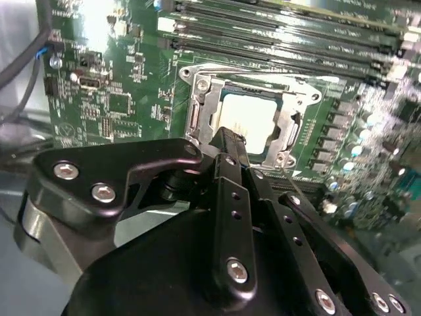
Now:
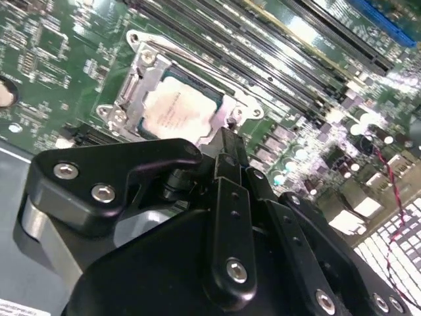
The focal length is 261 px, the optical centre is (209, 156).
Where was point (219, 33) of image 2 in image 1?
[260, 39]
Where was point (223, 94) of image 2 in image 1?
[279, 92]
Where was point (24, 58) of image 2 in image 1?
[102, 124]
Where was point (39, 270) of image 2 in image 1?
hidden
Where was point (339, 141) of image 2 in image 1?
[408, 94]
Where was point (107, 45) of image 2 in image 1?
[165, 87]
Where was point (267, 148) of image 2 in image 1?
[335, 126]
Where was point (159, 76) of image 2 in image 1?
[218, 97]
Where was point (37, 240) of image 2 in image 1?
on the gripper
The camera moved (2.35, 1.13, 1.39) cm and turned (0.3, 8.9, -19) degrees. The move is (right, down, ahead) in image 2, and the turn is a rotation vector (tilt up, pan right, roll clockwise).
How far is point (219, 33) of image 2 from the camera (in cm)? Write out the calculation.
Match in image 1: (260, 39)
Lens distortion: small
Corrected for the turn = (260, 39) rotated by (-0.3, -8.9, 19) degrees = (253, 60)
Disparity in x = 253 - 219 = 34 px
Pixels from centre = 253 - 209 = 44 px
Depth = (focal length * move right - pixels from centre * move ahead) / disparity = (261 * 2.35 - 44 * 1.39) / 34 = (613.35 - 61.16) / 34 = 552.19 / 34 = 16.2 cm
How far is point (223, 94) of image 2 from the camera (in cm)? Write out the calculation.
Match in image 1: (279, 92)
Lens distortion: small
Corrected for the turn = (279, 92) rotated by (-0.3, -8.9, 19) degrees = (254, 114)
Disparity in x = 254 - 223 = 31 px
Pixels from centre = 254 - 209 = 45 px
Depth = (focal length * move right - pixels from centre * move ahead) / disparity = (261 * 2.35 - 45 * 1.39) / 31 = (613.35 - 62.55) / 31 = 550.8 / 31 = 17.8 cm
